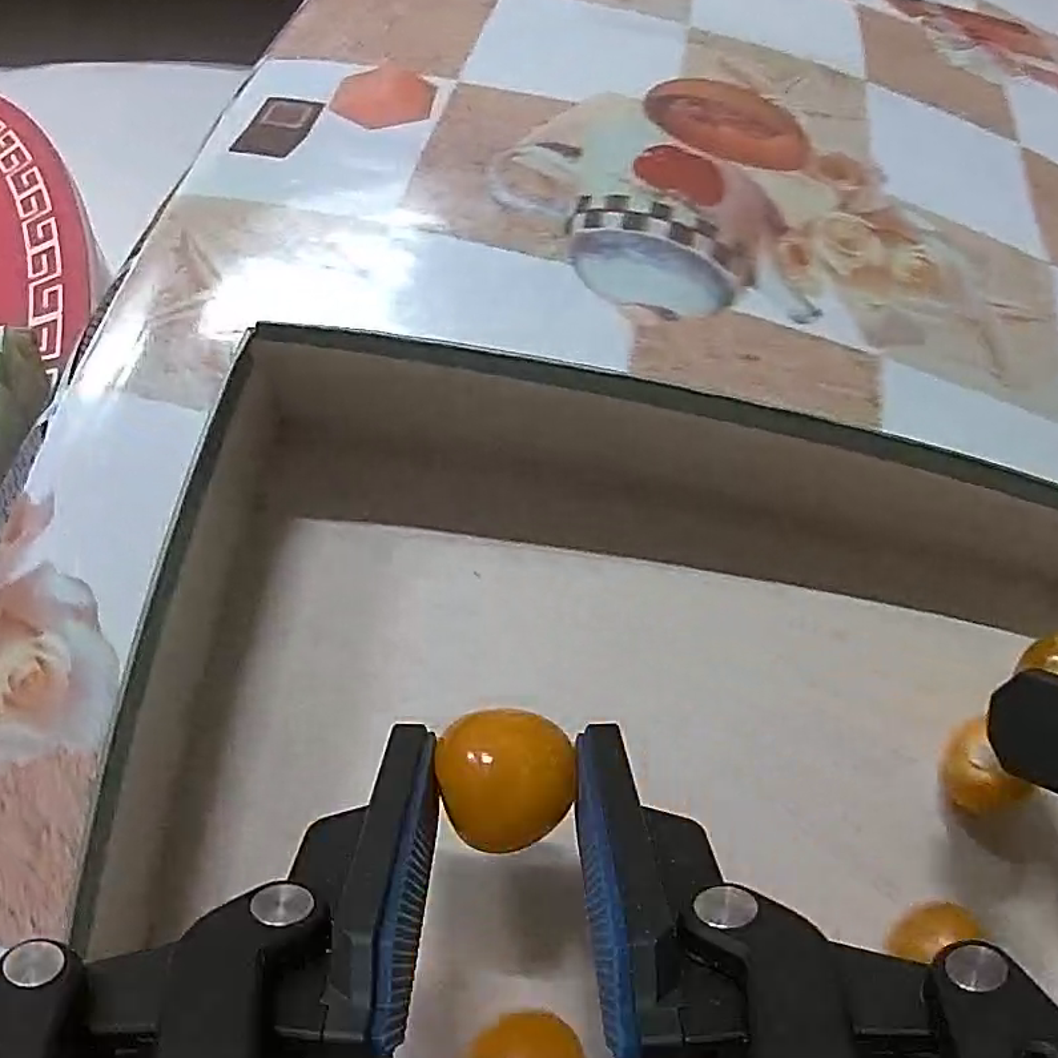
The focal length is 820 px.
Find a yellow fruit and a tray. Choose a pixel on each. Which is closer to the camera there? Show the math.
Yellow fruit: at (502, 767), depth ≈ 11.1 cm
Tray: at (406, 532), depth ≈ 17.0 cm
Comparison: 11.1 < 17.0
Answer: yellow fruit
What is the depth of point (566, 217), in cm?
20.5
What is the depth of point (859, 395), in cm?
19.3
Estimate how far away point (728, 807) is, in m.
0.153
